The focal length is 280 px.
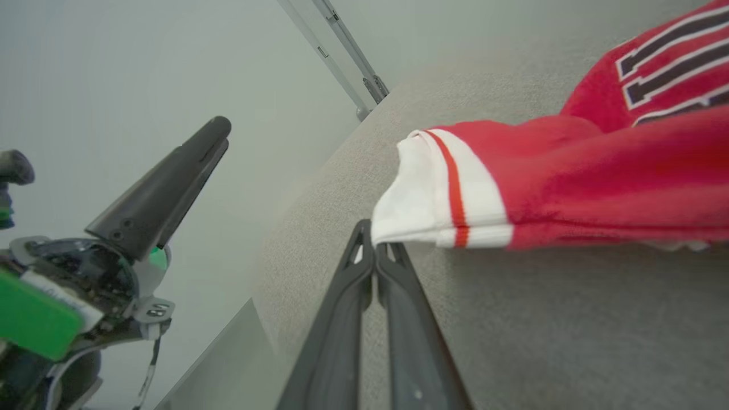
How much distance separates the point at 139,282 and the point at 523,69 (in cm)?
35.2

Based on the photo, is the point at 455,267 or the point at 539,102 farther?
the point at 539,102

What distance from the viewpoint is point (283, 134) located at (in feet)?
2.748

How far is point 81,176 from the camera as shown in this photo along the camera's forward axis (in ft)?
1.833

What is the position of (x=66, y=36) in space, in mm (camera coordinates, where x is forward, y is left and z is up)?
(484, 551, 312)

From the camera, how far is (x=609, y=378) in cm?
10.8

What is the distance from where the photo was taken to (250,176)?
81.7 cm

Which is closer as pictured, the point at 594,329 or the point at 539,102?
the point at 594,329

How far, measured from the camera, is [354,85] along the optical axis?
96.2 cm

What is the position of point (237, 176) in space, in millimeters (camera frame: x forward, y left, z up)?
(799, 359, 79)

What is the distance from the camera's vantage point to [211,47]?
2.291 feet

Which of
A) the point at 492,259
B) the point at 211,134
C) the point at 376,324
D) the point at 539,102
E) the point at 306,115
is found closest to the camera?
the point at 211,134

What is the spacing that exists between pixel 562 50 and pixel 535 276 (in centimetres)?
24.1

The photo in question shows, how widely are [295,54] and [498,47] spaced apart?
0.625 metres

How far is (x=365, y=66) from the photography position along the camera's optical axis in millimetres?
1126

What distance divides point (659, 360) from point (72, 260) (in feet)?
0.775

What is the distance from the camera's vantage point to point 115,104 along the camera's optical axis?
0.611 metres
